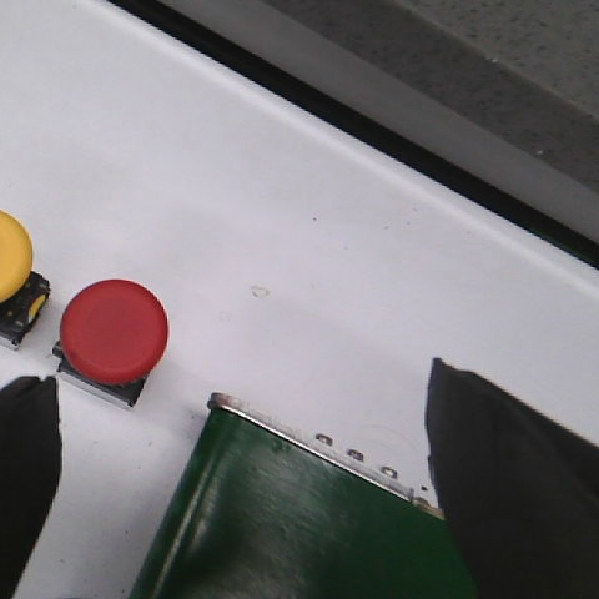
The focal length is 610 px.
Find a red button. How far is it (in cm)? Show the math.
Pixel: (112, 331)
Opposite edges: (60, 331), (167, 331)
Apparent size = 167 - 60 = 107 px
Physical size ≈ 3.8 cm
Distance from the camera = focal length × physical size / apparent size = 610 × 3.8 / 107 = 21.7 cm
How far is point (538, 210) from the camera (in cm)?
36.8
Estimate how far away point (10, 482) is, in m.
0.090
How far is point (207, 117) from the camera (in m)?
0.346
